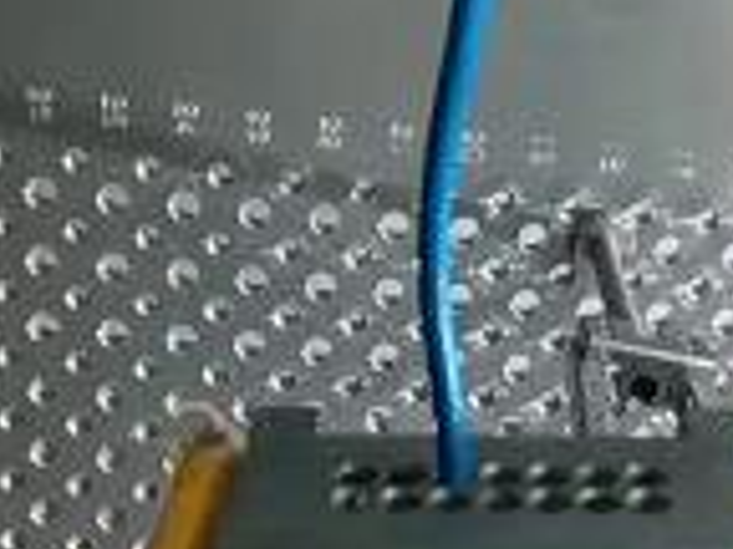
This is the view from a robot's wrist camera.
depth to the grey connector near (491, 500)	4.7 inches.
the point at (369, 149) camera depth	17.2 inches.
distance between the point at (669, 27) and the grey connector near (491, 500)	12.7 inches.
